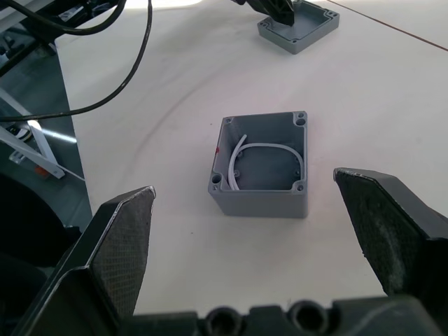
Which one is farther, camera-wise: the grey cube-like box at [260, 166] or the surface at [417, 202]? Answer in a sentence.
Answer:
The grey cube-like box at [260, 166] is deeper.
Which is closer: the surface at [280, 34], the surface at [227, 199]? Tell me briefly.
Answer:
The surface at [227, 199], by the look of it.
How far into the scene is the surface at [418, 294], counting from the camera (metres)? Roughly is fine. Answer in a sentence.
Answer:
It's about 0.06 meters away.
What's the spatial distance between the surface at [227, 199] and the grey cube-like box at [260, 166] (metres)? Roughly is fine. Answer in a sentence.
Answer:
The distance is about 0.06 meters.
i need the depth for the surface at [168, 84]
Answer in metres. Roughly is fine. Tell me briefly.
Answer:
Roughly 0.35 meters from the viewpoint.
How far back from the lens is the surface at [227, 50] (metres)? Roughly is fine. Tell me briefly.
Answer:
Roughly 0.37 meters from the viewpoint.
